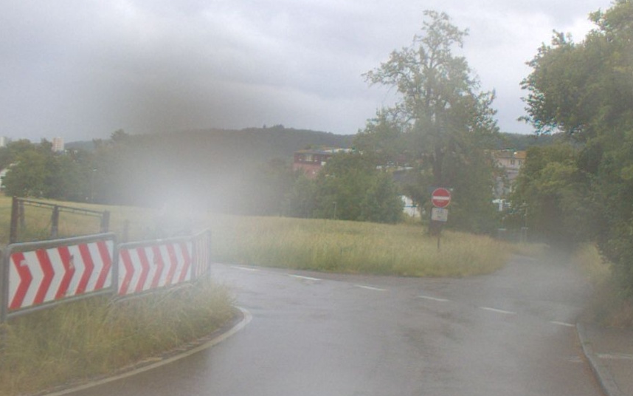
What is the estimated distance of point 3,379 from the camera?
1067 cm

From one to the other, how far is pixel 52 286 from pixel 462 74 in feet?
155

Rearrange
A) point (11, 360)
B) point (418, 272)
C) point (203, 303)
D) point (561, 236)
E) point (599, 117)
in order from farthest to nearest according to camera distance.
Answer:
1. point (561, 236)
2. point (418, 272)
3. point (599, 117)
4. point (203, 303)
5. point (11, 360)

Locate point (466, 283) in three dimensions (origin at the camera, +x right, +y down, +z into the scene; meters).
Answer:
(4.20, 2.28, 33.27)

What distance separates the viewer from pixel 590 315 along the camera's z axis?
24158 millimetres

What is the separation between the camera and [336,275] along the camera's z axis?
3321 centimetres

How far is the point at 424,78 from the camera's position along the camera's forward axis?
5659 cm

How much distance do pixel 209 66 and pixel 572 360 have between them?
2139cm

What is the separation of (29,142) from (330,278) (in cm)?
2013

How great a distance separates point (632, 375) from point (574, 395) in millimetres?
1429

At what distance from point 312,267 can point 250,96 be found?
5.17 meters

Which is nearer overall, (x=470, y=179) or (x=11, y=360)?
(x=11, y=360)

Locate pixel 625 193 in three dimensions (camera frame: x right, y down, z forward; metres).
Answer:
(5.64, -0.07, 21.62)

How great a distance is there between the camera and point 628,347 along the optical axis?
16.9 meters

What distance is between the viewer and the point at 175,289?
1508 centimetres

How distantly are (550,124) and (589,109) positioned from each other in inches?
125

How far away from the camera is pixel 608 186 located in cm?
2224

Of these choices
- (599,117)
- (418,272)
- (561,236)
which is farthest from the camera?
(561,236)

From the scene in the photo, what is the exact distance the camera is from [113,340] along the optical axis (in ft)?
42.1

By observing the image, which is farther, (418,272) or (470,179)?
(470,179)

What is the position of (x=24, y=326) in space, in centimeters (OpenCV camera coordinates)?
(-278, 116, 1138)

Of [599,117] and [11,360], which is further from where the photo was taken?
[599,117]

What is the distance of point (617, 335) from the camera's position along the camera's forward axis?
1937 centimetres
